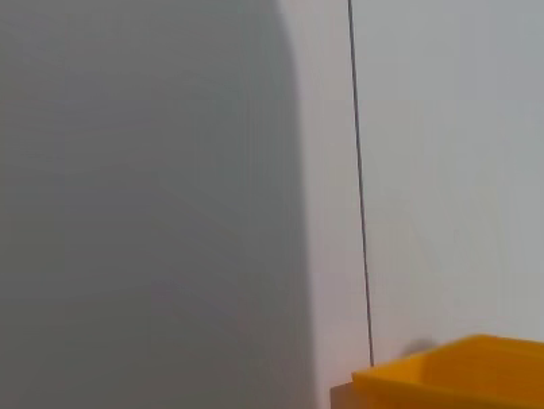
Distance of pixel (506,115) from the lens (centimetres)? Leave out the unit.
71.4
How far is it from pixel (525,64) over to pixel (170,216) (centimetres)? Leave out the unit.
44.1
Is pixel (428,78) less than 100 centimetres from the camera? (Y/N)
Y
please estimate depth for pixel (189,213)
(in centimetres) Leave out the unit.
44.9
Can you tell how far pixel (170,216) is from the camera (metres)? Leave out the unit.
0.439
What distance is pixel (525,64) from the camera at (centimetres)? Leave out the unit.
74.5
